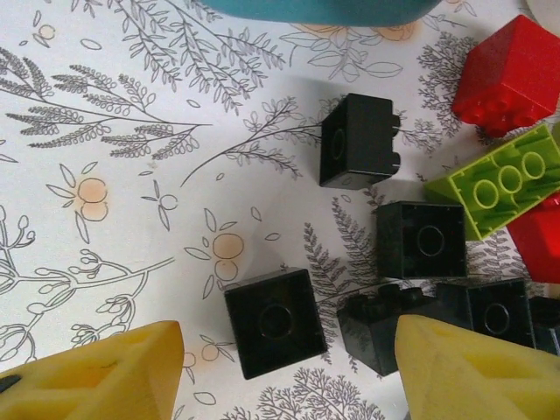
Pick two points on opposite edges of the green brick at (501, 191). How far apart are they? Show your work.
Real size ~ 3.1 cm
Opposite edges: (484, 155), (515, 218)
Apparent size = sqrt((515 - 484)**2 + (218 - 155)**2) = 70 px
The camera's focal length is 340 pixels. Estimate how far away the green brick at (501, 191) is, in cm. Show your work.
Distance from the camera = focal length * real size / apparent size = 340 * 3.1 / 70 = 15.1 cm
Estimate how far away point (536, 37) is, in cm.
15.5
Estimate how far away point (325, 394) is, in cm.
14.6
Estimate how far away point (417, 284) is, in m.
0.162
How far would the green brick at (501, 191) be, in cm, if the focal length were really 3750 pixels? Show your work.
Distance from the camera = focal length * real size / apparent size = 3750 * 3.1 / 70 = 166.1 cm
